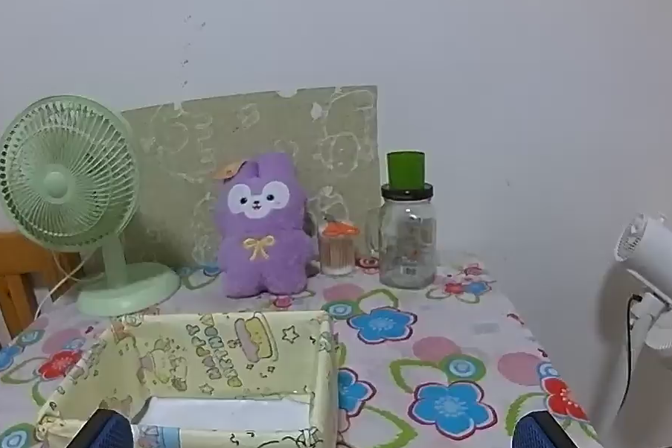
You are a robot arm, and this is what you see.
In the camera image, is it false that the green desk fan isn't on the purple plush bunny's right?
no

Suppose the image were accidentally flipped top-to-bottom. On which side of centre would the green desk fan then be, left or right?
left

